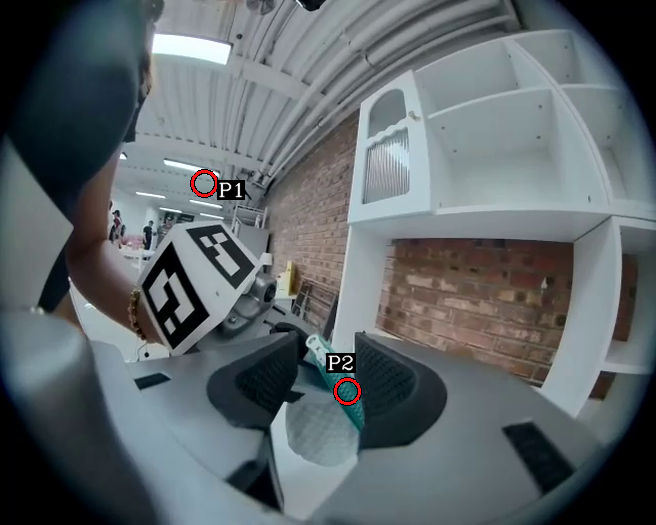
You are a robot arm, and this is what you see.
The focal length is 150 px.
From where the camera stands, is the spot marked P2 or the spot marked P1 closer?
the spot marked P2
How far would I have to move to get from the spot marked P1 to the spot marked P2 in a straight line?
482.1 cm
